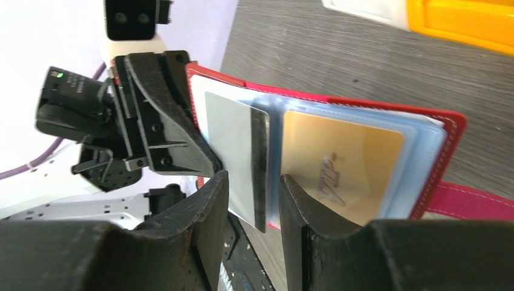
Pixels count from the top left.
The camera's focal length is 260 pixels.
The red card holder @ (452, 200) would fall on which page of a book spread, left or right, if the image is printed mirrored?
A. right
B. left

B. left

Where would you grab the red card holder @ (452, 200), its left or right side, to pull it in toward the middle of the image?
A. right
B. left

B. left

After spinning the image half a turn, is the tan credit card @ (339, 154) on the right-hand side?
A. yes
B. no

B. no

